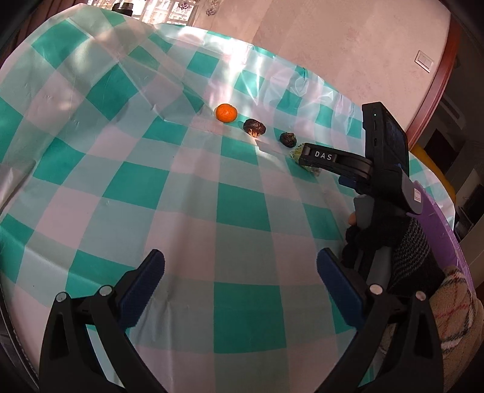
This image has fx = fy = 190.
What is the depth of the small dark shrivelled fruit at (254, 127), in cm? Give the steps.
True size ≈ 3.9 cm
Endpoints: (245, 120), (262, 134)
Size in pixels = √((262 − 245)² + (134 − 120)²) = 22 px
Depth = focal length × true size ÷ size in pixels = 190 × 3.9 ÷ 22 = 33.7 cm
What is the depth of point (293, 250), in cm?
17.7
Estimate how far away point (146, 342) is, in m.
0.080
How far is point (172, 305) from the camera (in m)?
0.105
